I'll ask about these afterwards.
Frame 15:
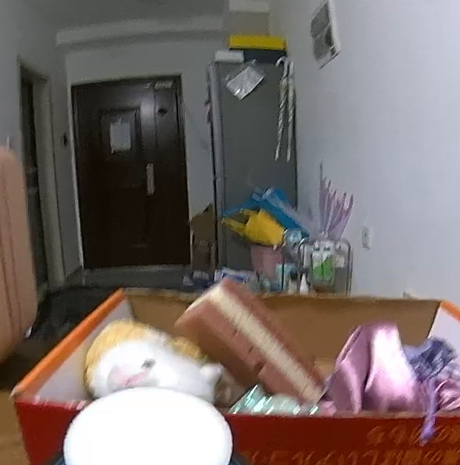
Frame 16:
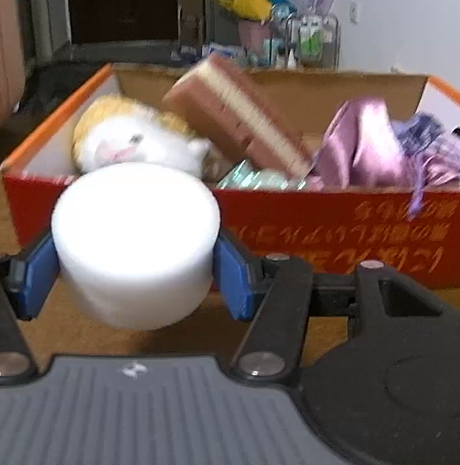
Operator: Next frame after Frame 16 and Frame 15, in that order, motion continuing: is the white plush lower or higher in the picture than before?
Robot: Lower.
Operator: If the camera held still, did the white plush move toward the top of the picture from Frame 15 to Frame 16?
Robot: Yes.
